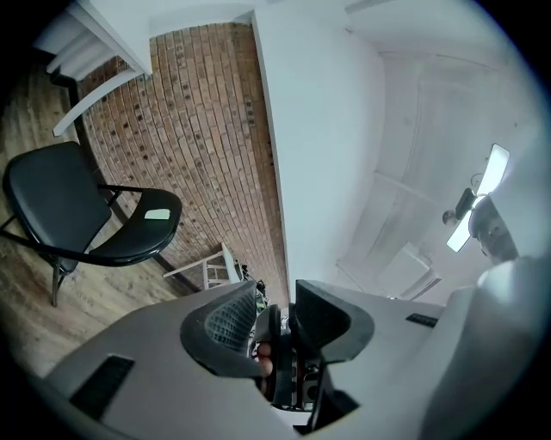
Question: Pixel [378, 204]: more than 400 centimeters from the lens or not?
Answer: No.

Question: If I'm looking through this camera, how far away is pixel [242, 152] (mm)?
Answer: 924 millimeters.

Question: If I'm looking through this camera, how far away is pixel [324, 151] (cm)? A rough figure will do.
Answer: 107 centimeters.

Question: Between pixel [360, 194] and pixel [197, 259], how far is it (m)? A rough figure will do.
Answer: 2.31 meters.

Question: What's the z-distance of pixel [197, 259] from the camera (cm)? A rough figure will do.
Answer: 124 centimeters.

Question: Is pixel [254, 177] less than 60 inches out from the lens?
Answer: Yes.

